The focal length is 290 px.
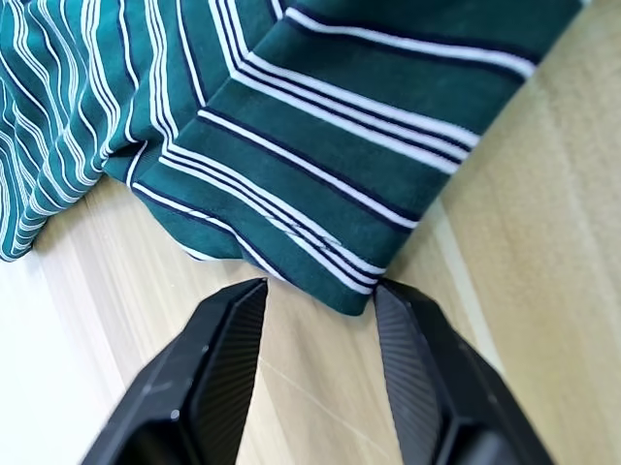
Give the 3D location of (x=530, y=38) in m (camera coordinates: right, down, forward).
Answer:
(0.047, -0.048, 0.064)

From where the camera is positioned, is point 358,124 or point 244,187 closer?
point 358,124

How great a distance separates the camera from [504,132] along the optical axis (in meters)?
0.073

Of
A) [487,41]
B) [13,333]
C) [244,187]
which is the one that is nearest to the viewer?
[487,41]

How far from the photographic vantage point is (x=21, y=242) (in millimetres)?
238

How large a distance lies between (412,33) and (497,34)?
0.061 ft

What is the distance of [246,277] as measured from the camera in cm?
12.7

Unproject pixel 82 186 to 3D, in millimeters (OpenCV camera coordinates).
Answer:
(-133, -39, 168)

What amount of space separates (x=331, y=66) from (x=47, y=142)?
0.223 metres

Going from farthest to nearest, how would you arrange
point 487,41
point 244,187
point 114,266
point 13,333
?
point 13,333 > point 114,266 > point 244,187 > point 487,41

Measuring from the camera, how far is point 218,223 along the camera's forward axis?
0.118 meters

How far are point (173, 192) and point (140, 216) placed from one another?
0.053 m

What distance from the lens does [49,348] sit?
27.4 centimetres

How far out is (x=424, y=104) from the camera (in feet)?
0.244

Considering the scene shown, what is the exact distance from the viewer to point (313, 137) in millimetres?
88

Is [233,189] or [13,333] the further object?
[13,333]

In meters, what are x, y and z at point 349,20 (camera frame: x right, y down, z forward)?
(0.009, -0.058, 0.073)

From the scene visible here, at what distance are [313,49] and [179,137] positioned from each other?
63 mm

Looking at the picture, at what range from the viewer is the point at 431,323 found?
67 mm

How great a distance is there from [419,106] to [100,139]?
0.155 meters

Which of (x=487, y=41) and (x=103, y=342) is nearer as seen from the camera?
(x=487, y=41)

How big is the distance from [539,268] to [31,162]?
30.5 cm

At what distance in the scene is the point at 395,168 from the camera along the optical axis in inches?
3.18
